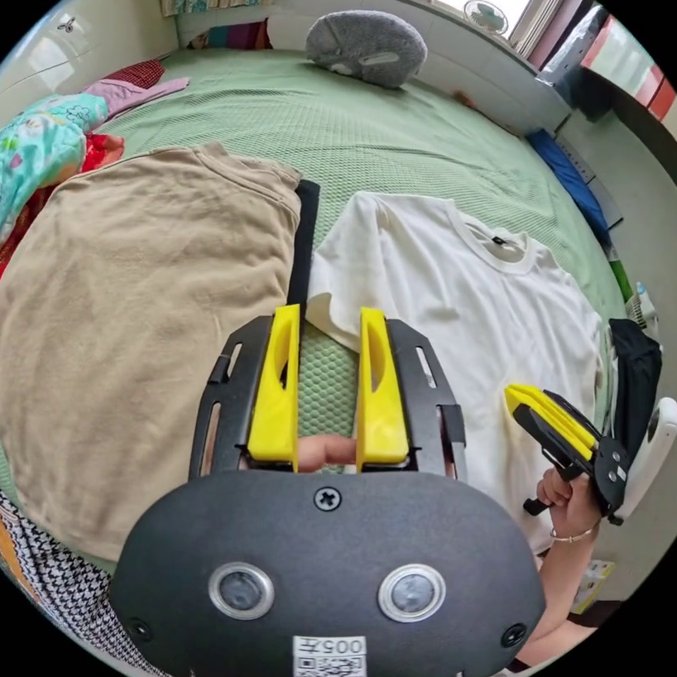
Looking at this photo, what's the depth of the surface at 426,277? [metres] 0.298
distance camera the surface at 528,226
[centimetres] 42.3
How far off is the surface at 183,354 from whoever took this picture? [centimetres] 15.1
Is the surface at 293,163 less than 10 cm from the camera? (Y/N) N.
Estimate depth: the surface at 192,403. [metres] 0.146
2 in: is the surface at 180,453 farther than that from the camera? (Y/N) Y.
